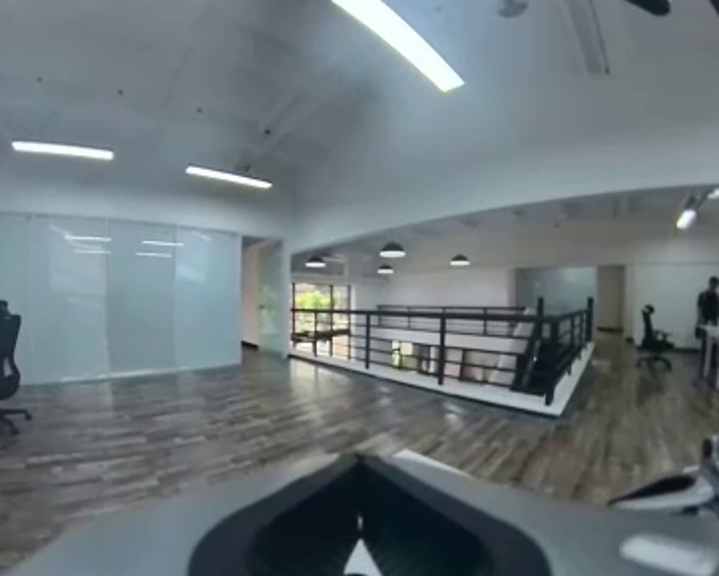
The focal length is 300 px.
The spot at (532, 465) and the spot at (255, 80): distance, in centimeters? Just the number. 419
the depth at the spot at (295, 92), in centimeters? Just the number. 308
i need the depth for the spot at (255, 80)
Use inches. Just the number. 111
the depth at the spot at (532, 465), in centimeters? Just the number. 161
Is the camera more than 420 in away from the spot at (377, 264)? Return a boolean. false
